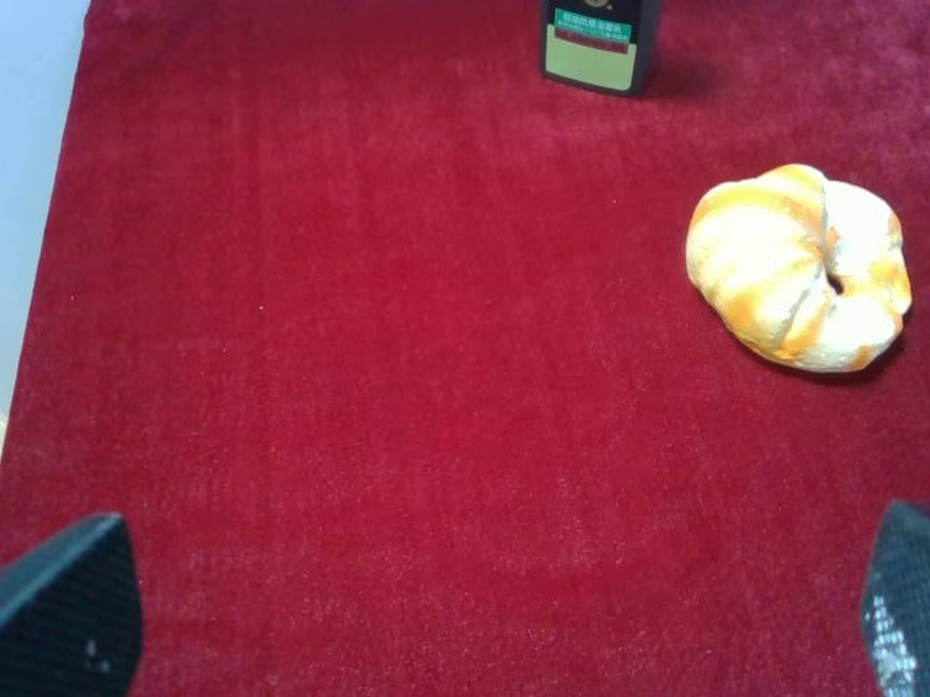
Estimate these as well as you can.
Tell me how to nudge the arm so it's aiming right at the bottle located at (595, 44).
[A] left 6.8cm / up 4.0cm
[B] right 6.8cm / up 4.0cm
[C] left 6.8cm / down 4.0cm
[D] right 6.8cm / down 4.0cm
Answer:
B
From the camera, how far is the pastry located at (801, 267)?
[A] 40.4cm
[B] 111.9cm
[C] 67.3cm
Answer:
A
Checking alignment with the pastry located at (801, 267): does the arm go left or right?
[A] right
[B] left
Answer:
A
how far do I still have to push forward to be even with the bottle located at (595, 44)
[A] 42.7cm
[B] 88.8cm
Answer:
A
